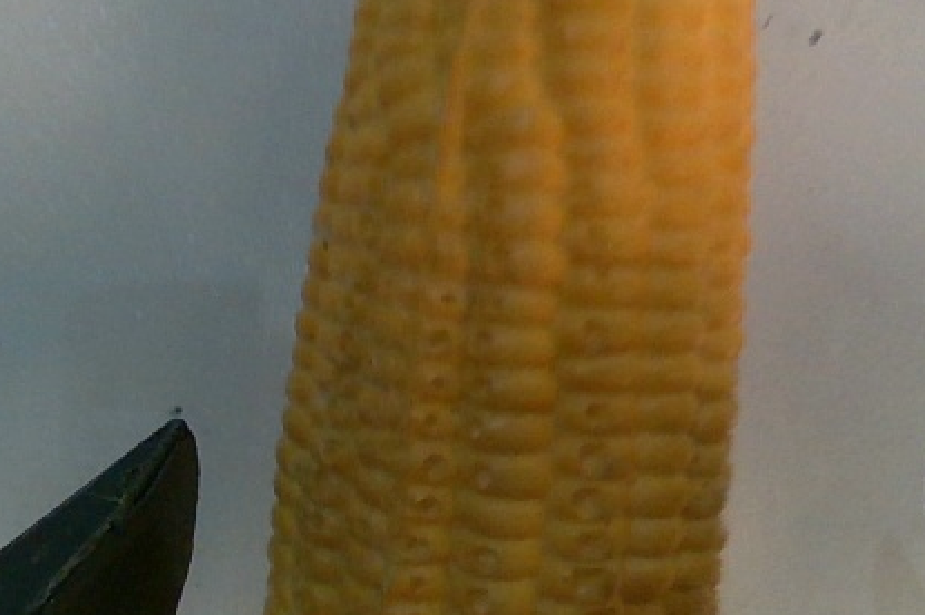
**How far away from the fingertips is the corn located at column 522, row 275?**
about 1.3 inches

